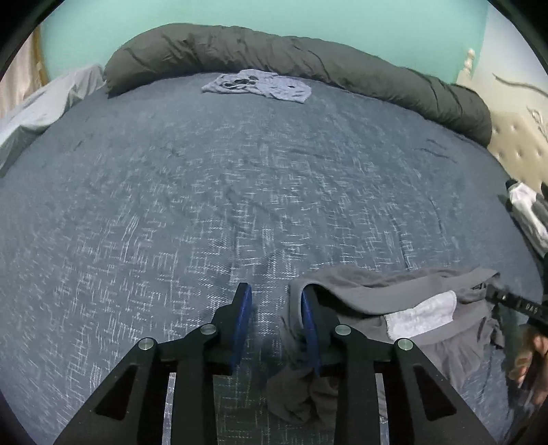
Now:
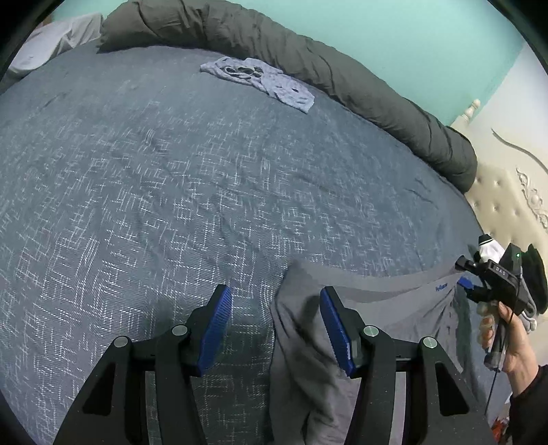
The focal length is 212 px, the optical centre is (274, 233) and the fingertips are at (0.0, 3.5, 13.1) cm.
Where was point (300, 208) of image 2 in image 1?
[296, 173]
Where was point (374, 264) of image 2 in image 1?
[377, 209]
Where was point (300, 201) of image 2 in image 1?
[297, 169]
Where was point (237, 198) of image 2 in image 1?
[241, 174]
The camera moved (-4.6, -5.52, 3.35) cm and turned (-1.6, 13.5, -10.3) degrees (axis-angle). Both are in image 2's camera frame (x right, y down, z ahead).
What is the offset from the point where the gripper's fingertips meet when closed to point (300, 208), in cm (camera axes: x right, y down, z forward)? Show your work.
Match in image 1: (296, 173)
Lens distortion: small
Without the rotation = (296, 173) rotated by (1.6, -13.5, 10.3) degrees = (257, 167)
Shift in x = 257 - 300 = -43 px
Pixels from centre = 257 - 274 = -17 px
Depth = (focal length × move right - pixels from centre × move ahead) / shift = (212 × (-4.6) - (-17) × 3.35) / (-43) = (-975.2 - (-56.95)) / (-43) = -918.25 / (-43) = 21.4 cm
Right of the camera = (x - centre x) × depth / focal length = (300 - 274) × 21.4 / 212 = 2.6 cm
Down from the camera = (y - centre y) × depth / focal length = (208 - 233) × 21.4 / 212 = -2.5 cm
Offset = (right, down, depth) - fingertips = (2.6, -2.5, 21.4) - (0.0, 3.5, 13.1) = (2.6, -6.0, 8.3) cm
If I closed now, would that point be between the fingertips? no
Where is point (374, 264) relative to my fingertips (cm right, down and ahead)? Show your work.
Match in image 1: (377, 209)
Lens distortion: small
Without the rotation = (377, 209) rotated by (1.6, -13.5, 10.3) degrees = (324, 218)
Shift in x = 324 - 374 = -50 px
Pixels from centre = 324 - 274 = 50 px
Depth = (focal length × move right - pixels from centre × move ahead) / shift = (212 × (-4.6) - 50 × 3.35) / (-50) = (-975.2 - 167.5) / (-50) = -1142.7 / (-50) = 22.9 cm
Right of the camera ≈ 11.9 cm
Down from the camera ≈ 3.6 cm
Offset = (right, down, depth) - fingertips = (11.9, 3.6, 22.9) - (0.0, 3.5, 13.1) = (11.9, 0.1, 9.8) cm
If I closed now, would that point be between the fingertips? no
